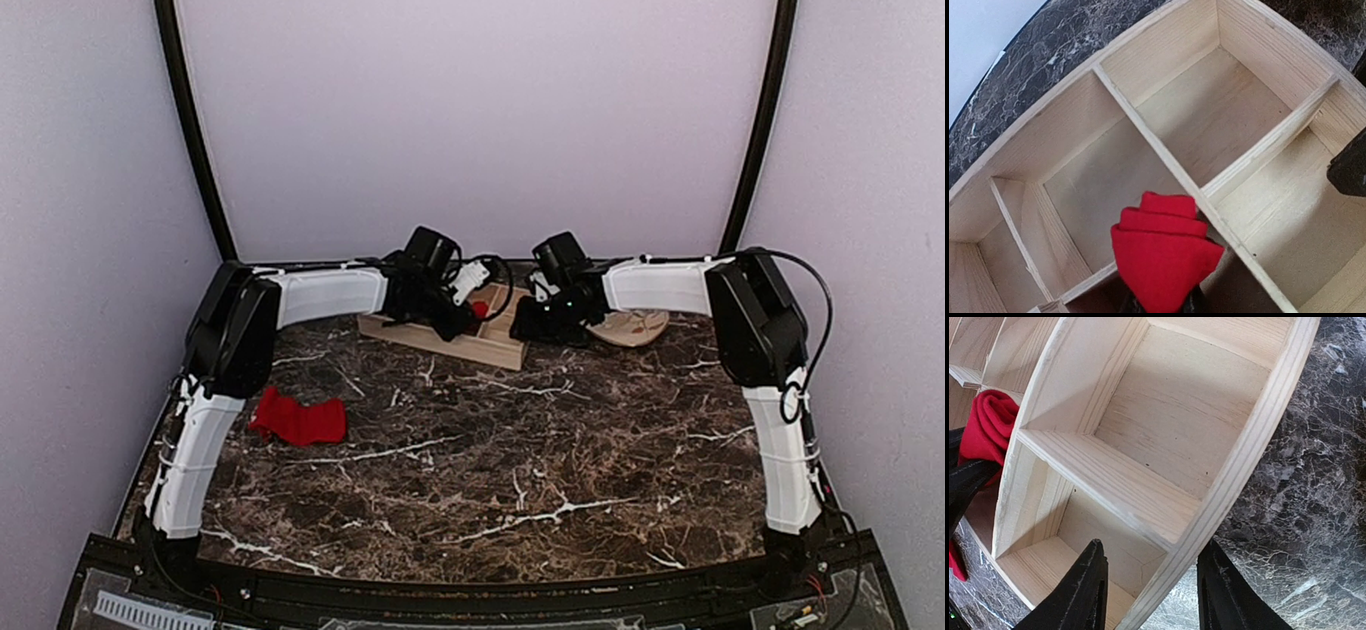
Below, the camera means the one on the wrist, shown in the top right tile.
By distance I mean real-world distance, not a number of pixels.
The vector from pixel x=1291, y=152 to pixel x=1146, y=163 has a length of 3.1 inches.
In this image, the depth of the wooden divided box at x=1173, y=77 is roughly 6.4 inches.
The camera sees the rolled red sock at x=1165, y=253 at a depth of 3.0 inches.
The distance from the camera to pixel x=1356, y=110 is 3.5 inches.
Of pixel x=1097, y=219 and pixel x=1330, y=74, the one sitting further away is pixel x=1097, y=219.
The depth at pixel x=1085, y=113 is 5.5 inches.
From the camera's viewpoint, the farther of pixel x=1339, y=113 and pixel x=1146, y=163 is pixel x=1146, y=163.
